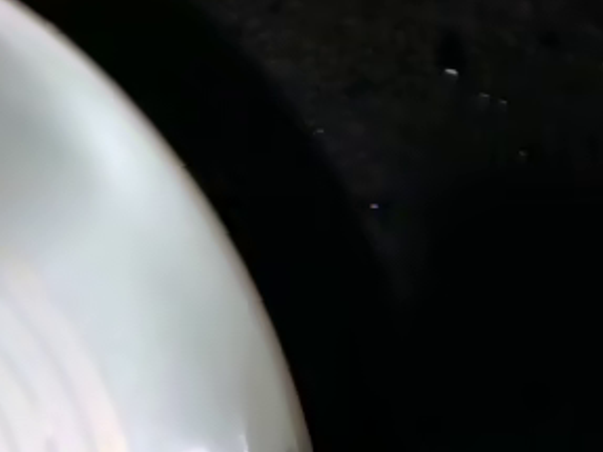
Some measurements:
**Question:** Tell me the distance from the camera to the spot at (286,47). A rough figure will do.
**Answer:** 0.10 m

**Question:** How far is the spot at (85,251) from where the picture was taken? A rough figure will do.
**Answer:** 0.10 m

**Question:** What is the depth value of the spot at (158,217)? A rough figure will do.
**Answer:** 0.10 m

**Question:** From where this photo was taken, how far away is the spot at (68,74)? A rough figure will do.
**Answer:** 0.10 m

